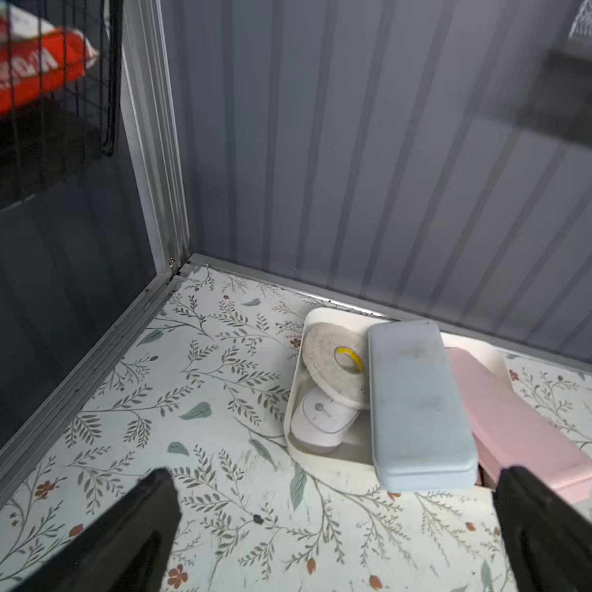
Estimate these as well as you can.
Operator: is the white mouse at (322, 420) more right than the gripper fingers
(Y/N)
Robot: N
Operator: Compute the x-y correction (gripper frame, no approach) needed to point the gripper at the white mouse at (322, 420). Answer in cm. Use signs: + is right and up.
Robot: [-1.0, -17.2]
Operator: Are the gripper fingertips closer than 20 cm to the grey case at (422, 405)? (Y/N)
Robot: N
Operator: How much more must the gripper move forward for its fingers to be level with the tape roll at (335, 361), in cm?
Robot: 24.8
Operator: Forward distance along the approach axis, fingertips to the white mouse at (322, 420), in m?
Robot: 0.186
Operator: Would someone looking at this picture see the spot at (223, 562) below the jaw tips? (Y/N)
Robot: Y
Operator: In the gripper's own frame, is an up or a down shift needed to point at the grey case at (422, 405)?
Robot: down
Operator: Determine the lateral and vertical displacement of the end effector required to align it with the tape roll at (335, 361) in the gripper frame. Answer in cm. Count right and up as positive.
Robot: [0.4, -15.0]
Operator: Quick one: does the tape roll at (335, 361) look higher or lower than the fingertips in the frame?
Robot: higher
